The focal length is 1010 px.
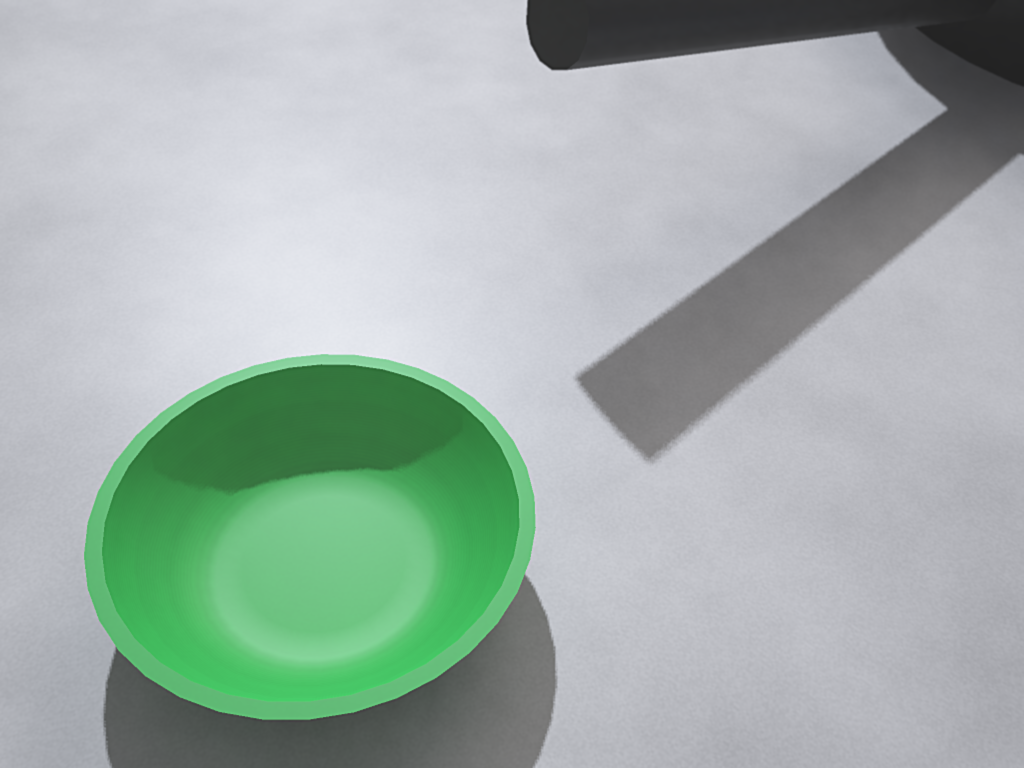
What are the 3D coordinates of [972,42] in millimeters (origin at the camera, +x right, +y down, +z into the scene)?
(157, -117, 344)

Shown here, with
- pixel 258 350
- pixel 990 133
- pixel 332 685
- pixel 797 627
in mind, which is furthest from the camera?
pixel 990 133

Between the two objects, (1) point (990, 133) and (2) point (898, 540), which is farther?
(1) point (990, 133)

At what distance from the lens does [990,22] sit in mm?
331

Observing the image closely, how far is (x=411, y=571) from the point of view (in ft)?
0.645

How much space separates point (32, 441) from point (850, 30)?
0.775 feet

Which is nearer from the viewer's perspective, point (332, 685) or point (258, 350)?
point (332, 685)

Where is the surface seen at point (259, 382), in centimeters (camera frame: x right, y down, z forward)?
(-5.2, 0.0, 20.9)

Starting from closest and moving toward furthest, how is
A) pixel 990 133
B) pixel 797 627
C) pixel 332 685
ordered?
1. pixel 332 685
2. pixel 797 627
3. pixel 990 133

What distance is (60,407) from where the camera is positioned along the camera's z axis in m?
0.227

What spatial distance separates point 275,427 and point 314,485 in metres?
0.015

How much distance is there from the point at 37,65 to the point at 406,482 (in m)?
0.215

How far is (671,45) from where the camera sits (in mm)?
239

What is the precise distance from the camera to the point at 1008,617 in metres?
0.200

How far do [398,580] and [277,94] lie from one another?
0.618 ft

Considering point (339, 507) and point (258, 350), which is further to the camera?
point (258, 350)

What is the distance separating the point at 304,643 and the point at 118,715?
0.112ft

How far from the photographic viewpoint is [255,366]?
0.689 feet

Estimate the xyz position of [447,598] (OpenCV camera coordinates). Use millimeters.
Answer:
(-12, 40, 190)

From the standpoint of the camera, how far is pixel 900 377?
245 millimetres

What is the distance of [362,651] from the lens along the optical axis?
7.25 inches

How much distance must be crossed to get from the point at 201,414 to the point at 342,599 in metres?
0.048

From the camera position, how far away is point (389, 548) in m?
0.200
